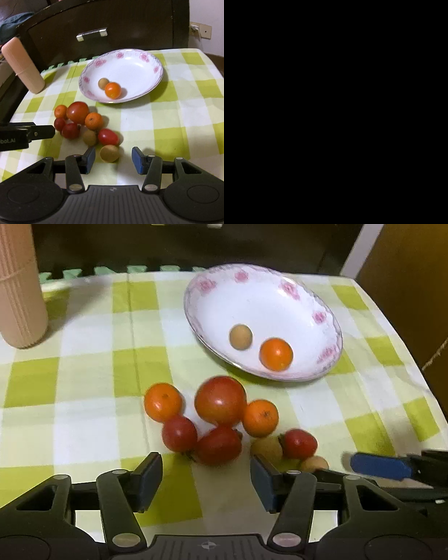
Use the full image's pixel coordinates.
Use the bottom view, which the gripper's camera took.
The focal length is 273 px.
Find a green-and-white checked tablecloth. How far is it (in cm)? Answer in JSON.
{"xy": [93, 369], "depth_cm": 24.3}
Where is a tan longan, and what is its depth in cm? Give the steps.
Location: (241, 337)
Opposite edges: (241, 324), (241, 350)
Apparent span = 350 - 324 = 26 px
Physical span ≈ 2.7 cm
Depth = focal length × physical span / apparent span = 273 × 2.7 / 26 = 28.4 cm
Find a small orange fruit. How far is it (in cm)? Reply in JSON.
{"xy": [275, 354], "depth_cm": 25.0}
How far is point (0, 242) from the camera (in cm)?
13.6
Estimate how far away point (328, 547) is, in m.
0.055
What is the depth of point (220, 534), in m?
0.187
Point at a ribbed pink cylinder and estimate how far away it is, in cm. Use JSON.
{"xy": [3, 255], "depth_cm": 14.6}
